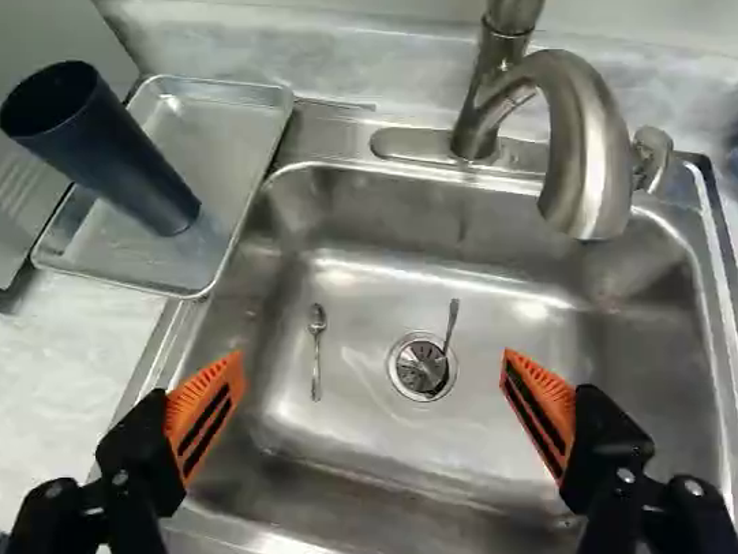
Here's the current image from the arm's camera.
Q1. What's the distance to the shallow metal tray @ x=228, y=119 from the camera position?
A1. It's about 48.5 cm away.

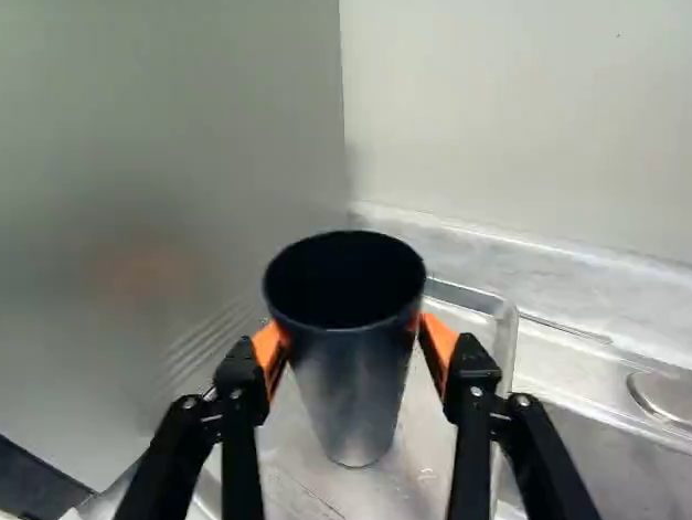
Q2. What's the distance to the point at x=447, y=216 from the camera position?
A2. It's about 37.3 cm away.

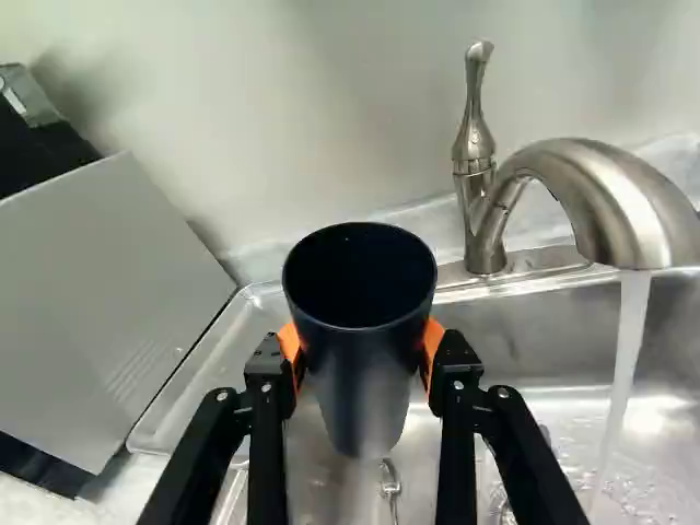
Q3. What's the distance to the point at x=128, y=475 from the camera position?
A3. It's about 33.3 cm away.

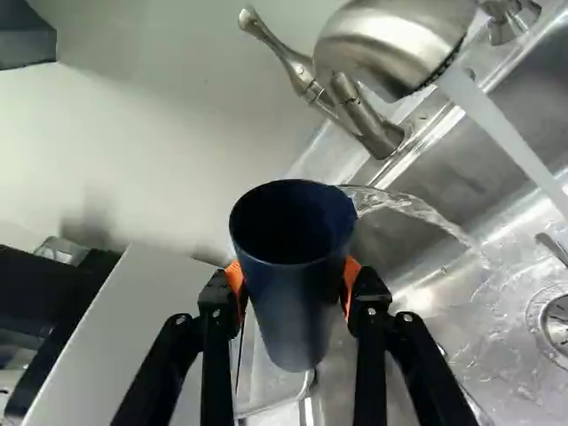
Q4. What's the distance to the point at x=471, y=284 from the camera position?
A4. It's about 35.7 cm away.

